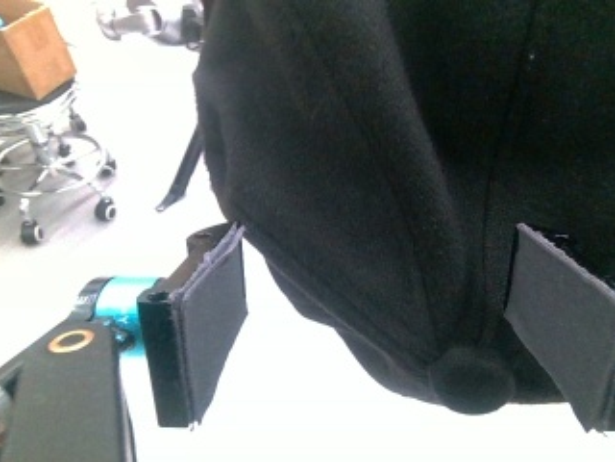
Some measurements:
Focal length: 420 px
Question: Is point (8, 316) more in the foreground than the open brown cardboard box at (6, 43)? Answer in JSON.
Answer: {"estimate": false}

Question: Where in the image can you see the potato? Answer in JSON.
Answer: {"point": null}

